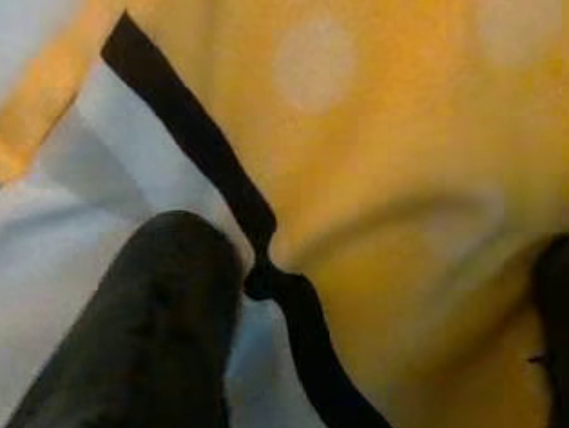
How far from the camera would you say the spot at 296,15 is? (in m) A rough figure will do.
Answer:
0.09 m
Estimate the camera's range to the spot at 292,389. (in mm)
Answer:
104 mm
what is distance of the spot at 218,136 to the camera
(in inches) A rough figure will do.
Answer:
4 in
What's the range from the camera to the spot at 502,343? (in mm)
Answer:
97 mm
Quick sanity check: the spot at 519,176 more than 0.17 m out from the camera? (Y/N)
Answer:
N
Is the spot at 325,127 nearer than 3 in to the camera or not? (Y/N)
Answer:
N
